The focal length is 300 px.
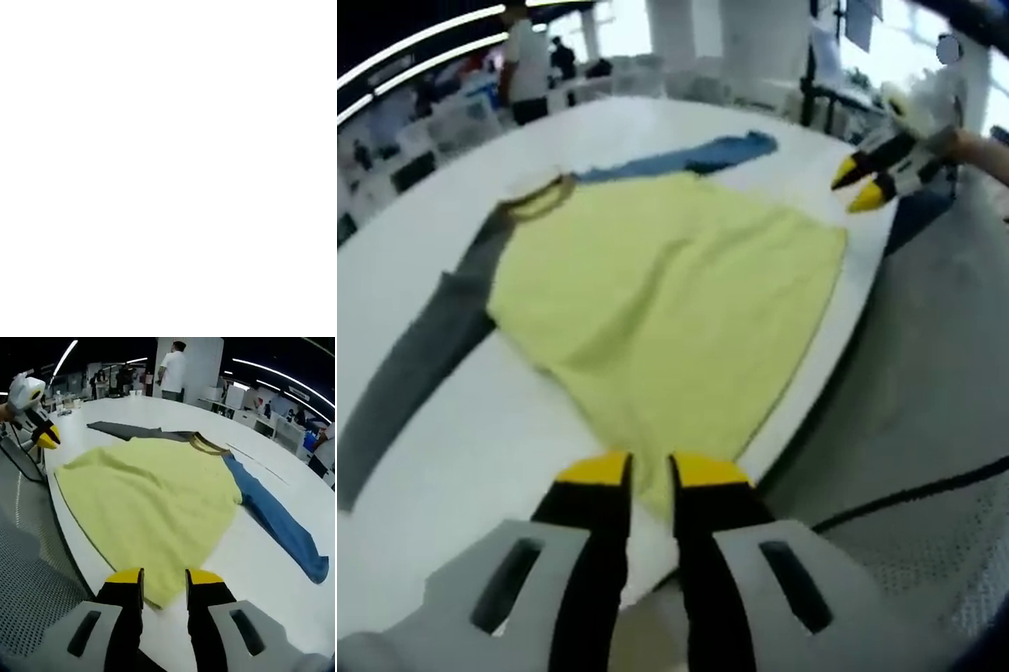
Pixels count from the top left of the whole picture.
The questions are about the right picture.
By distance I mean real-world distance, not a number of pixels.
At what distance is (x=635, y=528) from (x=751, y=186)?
17.73 inches

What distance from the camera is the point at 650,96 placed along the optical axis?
185.8 centimetres

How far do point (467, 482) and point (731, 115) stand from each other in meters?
0.99

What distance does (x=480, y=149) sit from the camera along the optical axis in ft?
2.31

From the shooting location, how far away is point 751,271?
290 millimetres

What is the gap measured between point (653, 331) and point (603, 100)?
124.5 cm

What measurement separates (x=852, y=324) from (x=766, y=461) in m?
0.16

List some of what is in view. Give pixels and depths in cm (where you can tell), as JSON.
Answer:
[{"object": "black cable", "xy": [953, 481]}, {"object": "white table", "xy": [455, 482], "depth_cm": 16.9}]

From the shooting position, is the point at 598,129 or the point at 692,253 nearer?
the point at 692,253

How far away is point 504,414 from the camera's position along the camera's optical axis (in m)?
0.21

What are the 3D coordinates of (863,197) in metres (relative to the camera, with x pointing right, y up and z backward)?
(0.212, 0.148, -0.249)

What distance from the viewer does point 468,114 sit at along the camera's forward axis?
1039mm

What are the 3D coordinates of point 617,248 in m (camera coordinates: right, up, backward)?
(-0.060, 0.096, -0.312)

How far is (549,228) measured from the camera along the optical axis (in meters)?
0.35

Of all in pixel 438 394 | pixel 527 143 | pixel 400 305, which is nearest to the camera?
pixel 438 394

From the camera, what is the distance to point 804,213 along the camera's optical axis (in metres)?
0.36

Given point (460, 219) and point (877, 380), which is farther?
point (460, 219)

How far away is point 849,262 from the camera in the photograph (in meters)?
0.30
